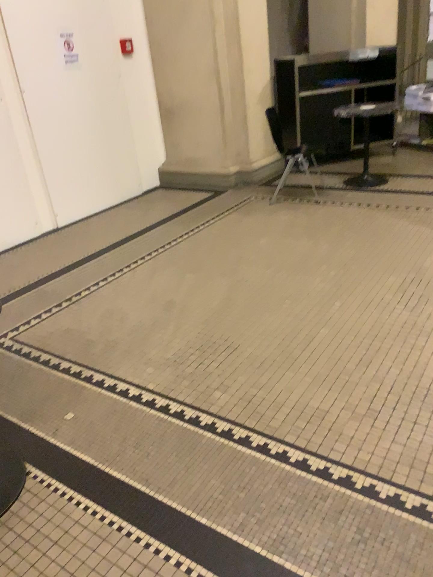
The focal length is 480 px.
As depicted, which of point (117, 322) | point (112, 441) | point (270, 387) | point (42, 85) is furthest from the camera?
point (42, 85)

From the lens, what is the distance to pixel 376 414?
1.89m

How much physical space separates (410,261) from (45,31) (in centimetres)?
360

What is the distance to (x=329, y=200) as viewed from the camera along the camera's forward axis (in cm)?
454

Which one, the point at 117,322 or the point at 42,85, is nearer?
the point at 117,322

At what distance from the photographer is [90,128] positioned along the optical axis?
4746 millimetres

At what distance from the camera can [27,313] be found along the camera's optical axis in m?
3.06

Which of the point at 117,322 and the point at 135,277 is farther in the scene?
the point at 135,277

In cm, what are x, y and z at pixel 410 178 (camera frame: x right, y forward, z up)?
(201, 493, 107)

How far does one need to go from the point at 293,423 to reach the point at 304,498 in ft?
1.16

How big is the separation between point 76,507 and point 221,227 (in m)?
2.86

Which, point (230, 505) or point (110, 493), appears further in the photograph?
point (110, 493)

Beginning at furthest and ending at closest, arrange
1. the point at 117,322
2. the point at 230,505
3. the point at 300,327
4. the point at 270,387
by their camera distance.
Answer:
the point at 117,322 → the point at 300,327 → the point at 270,387 → the point at 230,505

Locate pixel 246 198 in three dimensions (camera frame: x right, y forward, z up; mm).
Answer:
(312, 4922, 863)

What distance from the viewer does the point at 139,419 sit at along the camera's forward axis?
2.03 meters

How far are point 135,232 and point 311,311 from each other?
6.98ft

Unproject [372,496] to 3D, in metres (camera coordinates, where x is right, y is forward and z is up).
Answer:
(0.51, 1.56, -0.70)

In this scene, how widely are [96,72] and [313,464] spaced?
4.34 m

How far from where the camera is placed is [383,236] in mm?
3582

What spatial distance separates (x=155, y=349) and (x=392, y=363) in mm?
1165

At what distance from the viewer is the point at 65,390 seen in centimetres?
228

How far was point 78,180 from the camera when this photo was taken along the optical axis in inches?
186

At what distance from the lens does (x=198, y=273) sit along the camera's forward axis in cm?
334
